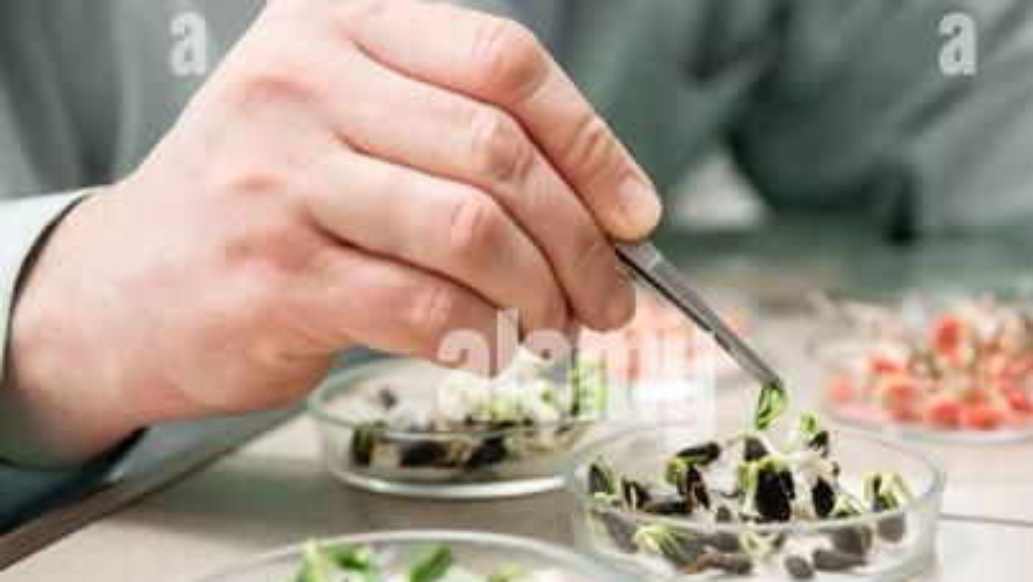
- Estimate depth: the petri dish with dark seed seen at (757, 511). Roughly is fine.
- 567 millimeters or so.
